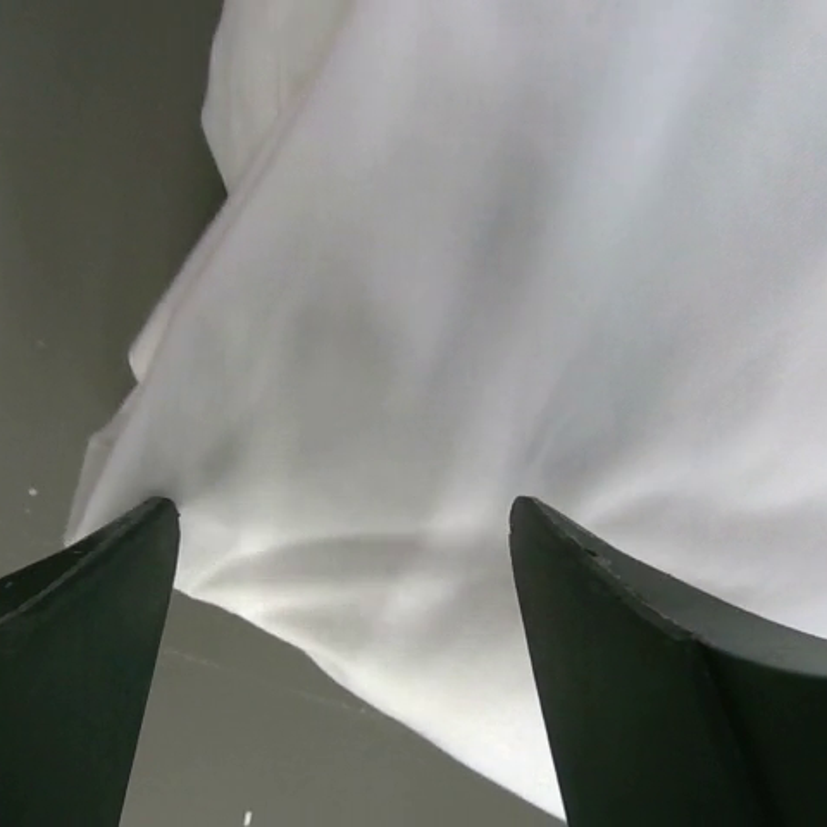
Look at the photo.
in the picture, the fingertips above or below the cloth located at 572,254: below
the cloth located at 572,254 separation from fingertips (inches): 3
